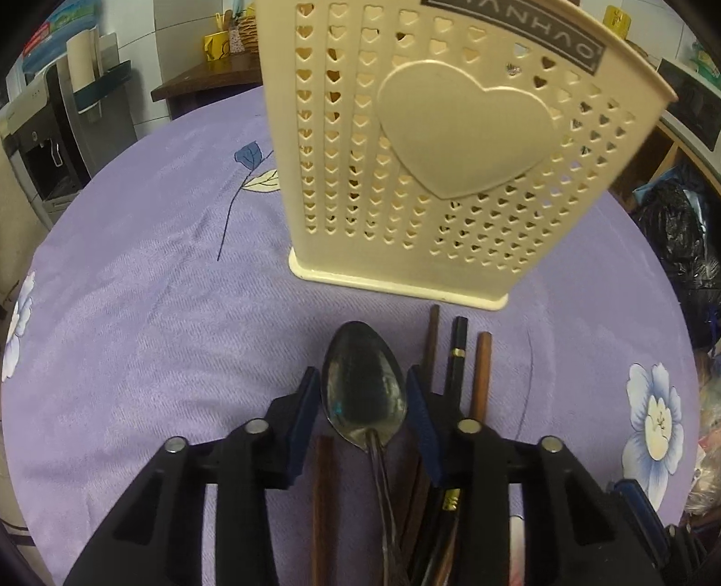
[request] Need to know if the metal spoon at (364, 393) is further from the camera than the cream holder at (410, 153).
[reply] yes
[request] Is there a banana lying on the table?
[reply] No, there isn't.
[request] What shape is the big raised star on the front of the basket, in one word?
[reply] Heart
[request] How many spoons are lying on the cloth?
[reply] There is one spoon on the cloth.
